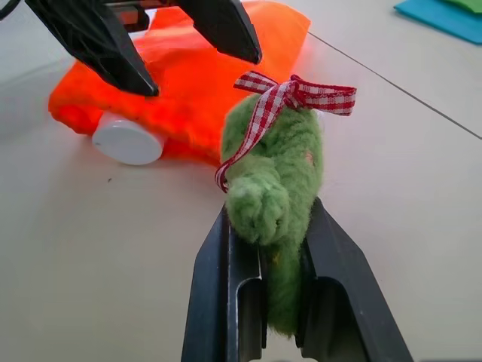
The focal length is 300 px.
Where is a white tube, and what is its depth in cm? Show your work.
Pixel: (129, 139)
Opposite edges: (97, 127), (159, 158)
Span in the image = √((159 − 97)² + (158 − 127)²) = 69 px
Actual span ≈ 3.9 cm
Distance from the camera = focal length × actual span / span in the image = 300 × 3.9 / 69 = 17.0 cm
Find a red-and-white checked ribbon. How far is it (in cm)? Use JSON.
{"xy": [297, 93], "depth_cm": 8.9}
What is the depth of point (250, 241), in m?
0.07
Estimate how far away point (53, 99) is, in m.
0.17
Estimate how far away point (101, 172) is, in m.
0.18
